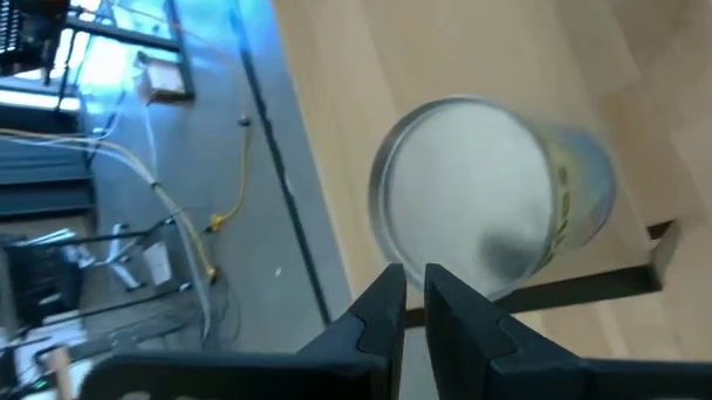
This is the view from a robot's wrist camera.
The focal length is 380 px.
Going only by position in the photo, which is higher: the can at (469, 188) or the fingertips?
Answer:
In the photo, the can at (469, 188) appears higher than the fingertips.
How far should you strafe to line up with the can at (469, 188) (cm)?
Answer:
To line the gripper up with the can at (469, 188), it needs to move 1.9 cm to the right.
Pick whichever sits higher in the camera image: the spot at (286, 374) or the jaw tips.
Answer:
In the camera image, the jaw tips appear higher than the spot at (286, 374).
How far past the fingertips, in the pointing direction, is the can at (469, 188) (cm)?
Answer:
Only counting the approach direction, the can at (469, 188) is forward of the fingertip plane by 2.0 cm.
